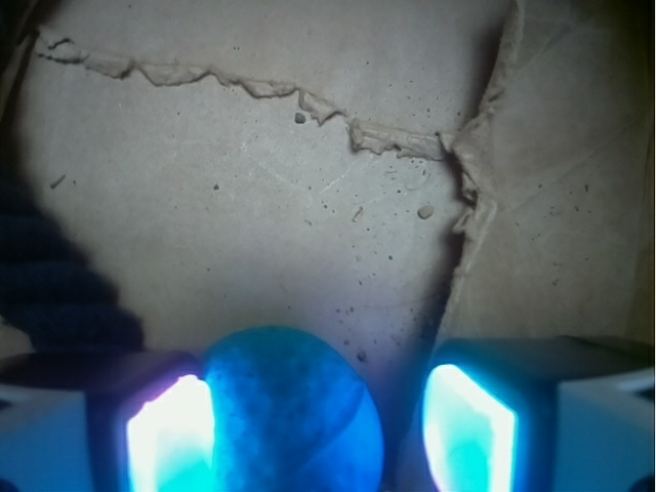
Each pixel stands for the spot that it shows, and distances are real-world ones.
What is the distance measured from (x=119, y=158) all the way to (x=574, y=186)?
104mm

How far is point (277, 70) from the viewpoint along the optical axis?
0.08m

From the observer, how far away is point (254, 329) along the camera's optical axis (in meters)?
0.07

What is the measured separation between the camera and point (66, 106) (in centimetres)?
6.7

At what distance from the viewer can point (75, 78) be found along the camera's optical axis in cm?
6.8

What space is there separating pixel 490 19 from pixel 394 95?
0.101 ft

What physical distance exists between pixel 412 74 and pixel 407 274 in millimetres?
47

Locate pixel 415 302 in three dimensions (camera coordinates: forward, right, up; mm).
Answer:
(78, 24, -12)

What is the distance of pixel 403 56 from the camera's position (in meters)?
0.08

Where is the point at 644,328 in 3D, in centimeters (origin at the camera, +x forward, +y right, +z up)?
(7.7, 8.5, -2.0)

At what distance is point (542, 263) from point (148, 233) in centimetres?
9.0

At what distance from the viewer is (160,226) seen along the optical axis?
0.07 m

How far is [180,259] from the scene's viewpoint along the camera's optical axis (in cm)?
7.1

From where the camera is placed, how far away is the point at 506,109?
0.248 ft
